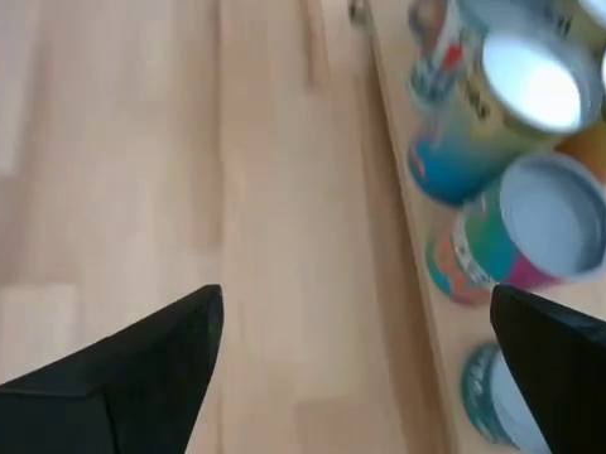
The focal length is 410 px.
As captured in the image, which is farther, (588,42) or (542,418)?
(588,42)

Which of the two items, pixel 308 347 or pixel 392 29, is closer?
pixel 308 347

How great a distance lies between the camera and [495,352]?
0.225 metres

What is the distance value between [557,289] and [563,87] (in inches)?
5.66

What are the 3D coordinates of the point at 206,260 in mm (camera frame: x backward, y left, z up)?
(-287, 66, -23)

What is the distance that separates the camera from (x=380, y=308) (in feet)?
0.963

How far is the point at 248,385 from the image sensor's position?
0.869 ft

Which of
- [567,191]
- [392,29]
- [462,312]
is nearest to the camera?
[567,191]

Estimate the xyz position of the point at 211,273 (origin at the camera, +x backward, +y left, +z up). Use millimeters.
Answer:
(-284, 62, -32)

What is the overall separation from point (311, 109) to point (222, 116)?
72mm

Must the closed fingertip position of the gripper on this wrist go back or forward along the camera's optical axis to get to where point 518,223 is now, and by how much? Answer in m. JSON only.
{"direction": "forward", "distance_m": 0.083}

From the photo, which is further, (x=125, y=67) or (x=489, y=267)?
(x=125, y=67)

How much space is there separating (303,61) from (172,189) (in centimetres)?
16.0

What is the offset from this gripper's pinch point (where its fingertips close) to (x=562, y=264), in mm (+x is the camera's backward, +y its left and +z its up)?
(-76, -106, 2)

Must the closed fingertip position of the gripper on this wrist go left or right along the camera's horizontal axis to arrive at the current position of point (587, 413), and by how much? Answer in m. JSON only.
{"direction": "right", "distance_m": 0.036}

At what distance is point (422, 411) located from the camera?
0.274 meters

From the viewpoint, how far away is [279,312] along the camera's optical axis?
0.927 ft

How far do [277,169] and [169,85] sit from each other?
0.357ft

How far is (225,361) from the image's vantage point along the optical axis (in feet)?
0.878

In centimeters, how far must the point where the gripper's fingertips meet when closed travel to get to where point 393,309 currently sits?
19.7

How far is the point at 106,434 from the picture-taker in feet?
0.196

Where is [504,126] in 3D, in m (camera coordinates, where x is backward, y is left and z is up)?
(-0.202, -0.102, 0.051)

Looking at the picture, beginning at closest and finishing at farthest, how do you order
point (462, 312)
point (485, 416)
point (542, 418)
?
1. point (542, 418)
2. point (485, 416)
3. point (462, 312)

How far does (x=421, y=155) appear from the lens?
268mm

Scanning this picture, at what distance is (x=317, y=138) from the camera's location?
33.1 centimetres

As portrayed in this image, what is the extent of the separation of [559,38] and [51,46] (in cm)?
35.2

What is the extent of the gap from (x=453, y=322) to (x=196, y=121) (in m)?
0.237
